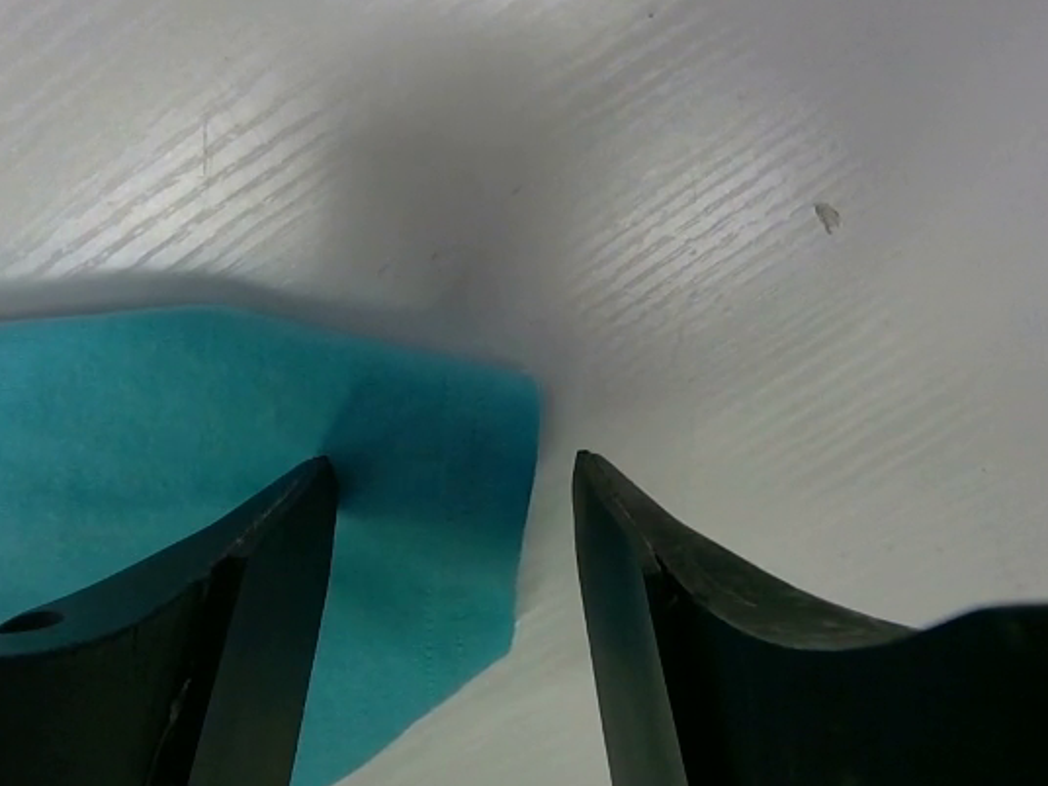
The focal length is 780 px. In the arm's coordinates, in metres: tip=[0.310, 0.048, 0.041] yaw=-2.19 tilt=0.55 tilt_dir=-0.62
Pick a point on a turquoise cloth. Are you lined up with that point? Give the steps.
Turquoise cloth: at (419, 468)
Going straight down, the gripper lands at: (455, 452)
Offset right in the picture ~ -0.008 m
Offset up in the picture ~ -0.003 m
Picture right, in the arm's axes = (cos(yaw), sin(yaw)) = (cos(-2.19), sin(-2.19)) = (-0.580, -0.814)
Picture up, in the arm's axes = (-sin(yaw), cos(yaw)) = (0.814, -0.580)
Move = offset right * picture right + offset up * picture up = -0.008 * (-0.580, -0.814) + (-0.003) * (0.814, -0.580) = (0.002, 0.008) m
Goal = tip + move = (0.310, 0.048) + (0.002, 0.008) = (0.312, 0.056) m
Distance to move = sqrt(0.002**2 + 0.008**2) = 0.008 m
Lined up (within 0.02 m)? 0.008 < 0.02, so yes
